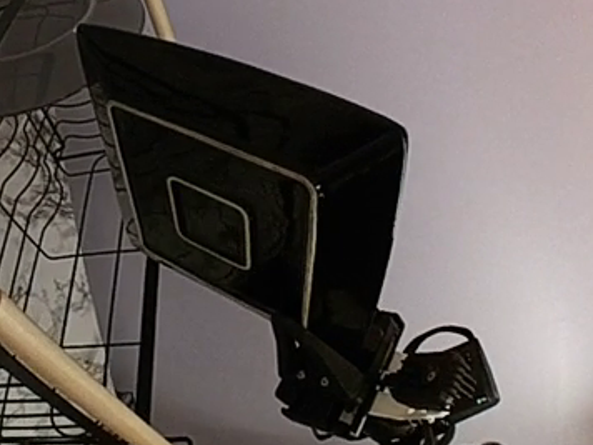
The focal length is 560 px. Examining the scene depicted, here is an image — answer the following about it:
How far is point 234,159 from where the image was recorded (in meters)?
0.290

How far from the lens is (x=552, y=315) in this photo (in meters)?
0.767

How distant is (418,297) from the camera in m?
0.771

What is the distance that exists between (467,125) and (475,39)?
0.121 meters

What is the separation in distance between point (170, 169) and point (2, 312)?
0.139 m

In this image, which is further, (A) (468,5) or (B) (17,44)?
(A) (468,5)

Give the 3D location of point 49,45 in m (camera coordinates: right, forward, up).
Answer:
(-0.186, 0.382, 0.133)

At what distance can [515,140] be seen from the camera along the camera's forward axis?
0.737 meters

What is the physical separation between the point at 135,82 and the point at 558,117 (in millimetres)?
639

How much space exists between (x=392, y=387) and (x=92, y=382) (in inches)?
8.39

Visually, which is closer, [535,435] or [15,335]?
[15,335]

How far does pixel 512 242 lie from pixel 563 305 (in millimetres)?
132

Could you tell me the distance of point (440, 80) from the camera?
0.730m

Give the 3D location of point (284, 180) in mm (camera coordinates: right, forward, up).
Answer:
(-6, 281, 21)

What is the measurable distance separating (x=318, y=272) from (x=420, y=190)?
0.468 meters

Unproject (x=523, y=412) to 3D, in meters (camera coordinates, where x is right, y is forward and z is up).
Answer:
(0.352, 0.789, -0.293)

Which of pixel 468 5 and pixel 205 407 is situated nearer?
pixel 468 5

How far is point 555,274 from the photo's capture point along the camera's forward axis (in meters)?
0.759

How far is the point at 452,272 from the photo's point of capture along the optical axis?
764mm

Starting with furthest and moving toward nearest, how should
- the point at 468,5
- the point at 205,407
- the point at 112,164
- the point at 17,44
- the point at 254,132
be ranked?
the point at 205,407, the point at 468,5, the point at 17,44, the point at 112,164, the point at 254,132

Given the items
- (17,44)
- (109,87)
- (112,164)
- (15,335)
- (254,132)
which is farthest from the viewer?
(17,44)

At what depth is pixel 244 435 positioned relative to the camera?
79.1 cm

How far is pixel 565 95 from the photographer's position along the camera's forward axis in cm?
72.6
